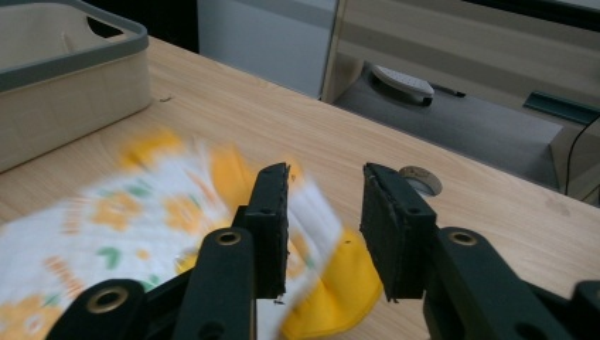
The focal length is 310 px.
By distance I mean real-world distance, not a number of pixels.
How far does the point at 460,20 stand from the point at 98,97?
112.4 centimetres

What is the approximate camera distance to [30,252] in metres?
0.223

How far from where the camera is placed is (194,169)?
310mm

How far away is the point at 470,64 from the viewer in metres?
1.088

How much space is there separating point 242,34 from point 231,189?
1.305 meters

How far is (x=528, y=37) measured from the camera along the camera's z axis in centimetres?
96.9

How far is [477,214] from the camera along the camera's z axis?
31.2 cm

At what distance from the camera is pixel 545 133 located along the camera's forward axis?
1.570 m

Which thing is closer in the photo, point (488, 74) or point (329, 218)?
point (329, 218)

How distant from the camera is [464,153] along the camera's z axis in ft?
4.397

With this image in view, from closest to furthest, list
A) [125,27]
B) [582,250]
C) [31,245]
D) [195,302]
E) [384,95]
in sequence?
[195,302] < [31,245] < [582,250] < [125,27] < [384,95]

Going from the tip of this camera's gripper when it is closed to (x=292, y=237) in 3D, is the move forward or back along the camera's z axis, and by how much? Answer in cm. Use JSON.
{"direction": "forward", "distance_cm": 15.1}

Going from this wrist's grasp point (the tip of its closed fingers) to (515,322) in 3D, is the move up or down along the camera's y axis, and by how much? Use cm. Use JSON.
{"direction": "down", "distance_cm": 1.6}

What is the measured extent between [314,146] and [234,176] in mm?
106

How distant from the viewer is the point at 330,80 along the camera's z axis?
1.371m

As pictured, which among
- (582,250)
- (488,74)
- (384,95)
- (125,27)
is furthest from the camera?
(384,95)

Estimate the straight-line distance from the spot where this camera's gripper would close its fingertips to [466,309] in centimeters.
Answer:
6.5

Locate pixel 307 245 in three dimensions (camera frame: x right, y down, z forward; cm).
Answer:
(0.7, 6.4, 25.9)

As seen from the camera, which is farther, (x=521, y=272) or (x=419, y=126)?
(x=419, y=126)

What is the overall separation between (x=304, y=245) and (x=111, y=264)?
0.481ft

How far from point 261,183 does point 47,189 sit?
0.275m

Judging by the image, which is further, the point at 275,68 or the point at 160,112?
the point at 275,68

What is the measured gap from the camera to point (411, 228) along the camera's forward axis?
0.238 feet

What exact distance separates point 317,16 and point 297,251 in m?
1.195

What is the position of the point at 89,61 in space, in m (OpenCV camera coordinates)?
(-0.196, -0.101, 0.285)

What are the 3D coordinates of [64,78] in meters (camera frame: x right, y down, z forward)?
(-0.212, -0.082, 0.275)

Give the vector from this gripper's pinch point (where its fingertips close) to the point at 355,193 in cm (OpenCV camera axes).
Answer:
(4.9, 1.8, 20.2)
